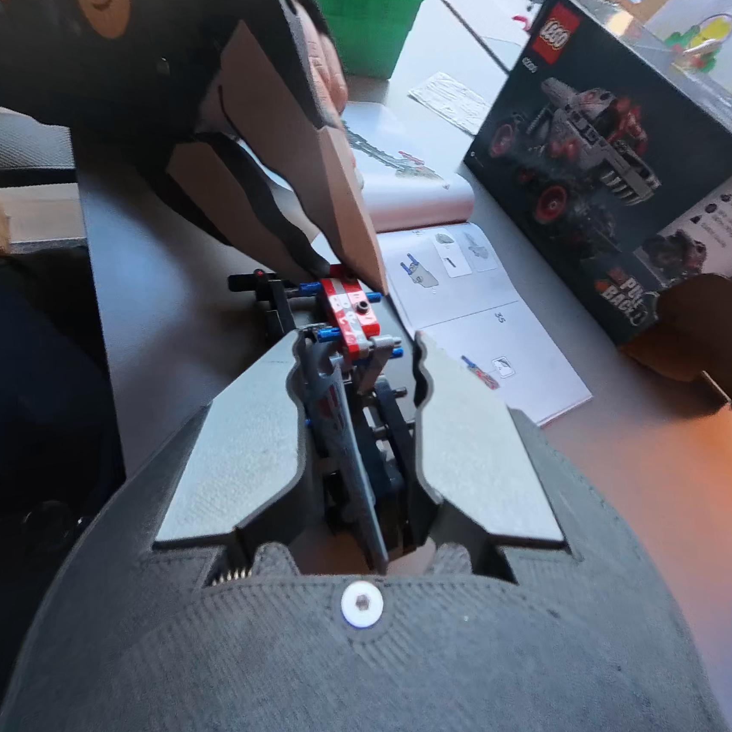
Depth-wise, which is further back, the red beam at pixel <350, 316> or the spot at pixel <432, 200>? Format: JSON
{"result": "spot at pixel <432, 200>"}
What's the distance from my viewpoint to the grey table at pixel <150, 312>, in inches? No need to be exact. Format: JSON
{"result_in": 8}
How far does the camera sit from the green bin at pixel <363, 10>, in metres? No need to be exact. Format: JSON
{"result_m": 0.35}
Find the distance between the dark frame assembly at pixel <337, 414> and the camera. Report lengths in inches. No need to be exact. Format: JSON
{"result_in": 5}
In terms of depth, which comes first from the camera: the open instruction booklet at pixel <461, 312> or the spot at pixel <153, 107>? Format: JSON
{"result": "spot at pixel <153, 107>"}
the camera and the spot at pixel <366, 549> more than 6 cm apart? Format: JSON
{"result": true}
